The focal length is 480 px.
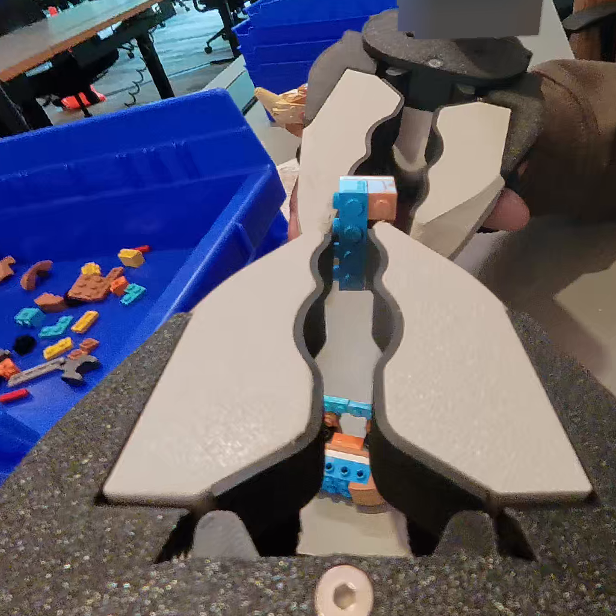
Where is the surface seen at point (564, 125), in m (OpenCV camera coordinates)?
(0.155, -0.111, 0.270)

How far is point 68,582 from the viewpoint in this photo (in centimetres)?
6.0

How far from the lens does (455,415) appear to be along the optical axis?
0.074m

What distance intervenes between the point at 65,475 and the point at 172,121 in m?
0.274

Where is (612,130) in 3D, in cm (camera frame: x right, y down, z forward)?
(18.5, -10.8, 27.0)

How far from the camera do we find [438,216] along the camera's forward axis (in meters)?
0.146

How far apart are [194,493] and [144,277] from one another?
307mm

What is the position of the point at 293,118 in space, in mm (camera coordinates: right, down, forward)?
(-10, -163, 403)

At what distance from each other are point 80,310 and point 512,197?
0.949ft

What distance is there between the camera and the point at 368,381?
0.963 ft

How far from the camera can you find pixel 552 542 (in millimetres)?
58

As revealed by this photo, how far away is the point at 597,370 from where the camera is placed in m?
0.257

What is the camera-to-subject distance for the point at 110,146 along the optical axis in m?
0.328

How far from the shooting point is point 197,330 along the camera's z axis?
93 millimetres

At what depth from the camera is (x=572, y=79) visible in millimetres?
276
